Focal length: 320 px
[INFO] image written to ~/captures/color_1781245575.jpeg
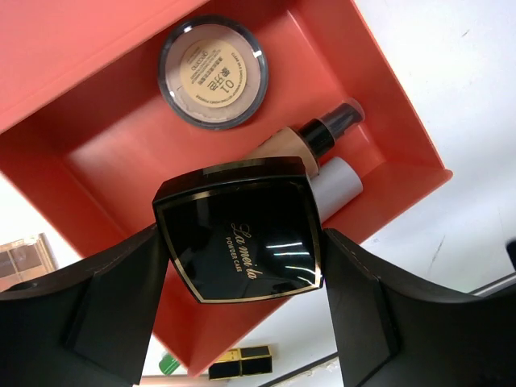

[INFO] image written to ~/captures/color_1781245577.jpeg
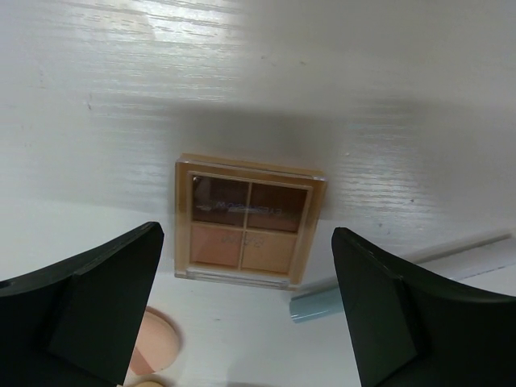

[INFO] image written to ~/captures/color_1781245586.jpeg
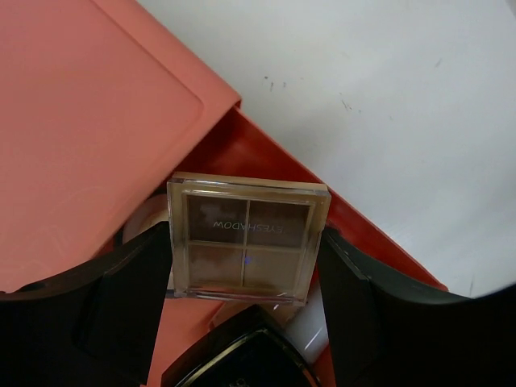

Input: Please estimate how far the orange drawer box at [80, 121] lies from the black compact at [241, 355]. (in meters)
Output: 0.128
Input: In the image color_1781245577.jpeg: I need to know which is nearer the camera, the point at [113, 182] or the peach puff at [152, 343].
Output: point at [113, 182]
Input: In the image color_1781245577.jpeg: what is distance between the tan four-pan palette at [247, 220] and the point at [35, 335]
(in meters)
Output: 0.099
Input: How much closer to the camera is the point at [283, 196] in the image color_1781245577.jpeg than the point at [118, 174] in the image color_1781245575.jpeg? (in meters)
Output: 0.050
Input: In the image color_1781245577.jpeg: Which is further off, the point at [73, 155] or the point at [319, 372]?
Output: point at [319, 372]
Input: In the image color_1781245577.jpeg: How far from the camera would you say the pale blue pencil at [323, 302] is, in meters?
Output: 0.179
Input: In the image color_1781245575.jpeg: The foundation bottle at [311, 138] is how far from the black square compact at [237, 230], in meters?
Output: 0.093
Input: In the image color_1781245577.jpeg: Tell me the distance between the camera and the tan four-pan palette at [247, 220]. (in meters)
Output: 0.156
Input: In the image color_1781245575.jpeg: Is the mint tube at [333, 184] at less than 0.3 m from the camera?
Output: yes
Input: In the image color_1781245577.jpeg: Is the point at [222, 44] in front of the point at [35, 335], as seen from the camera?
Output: no
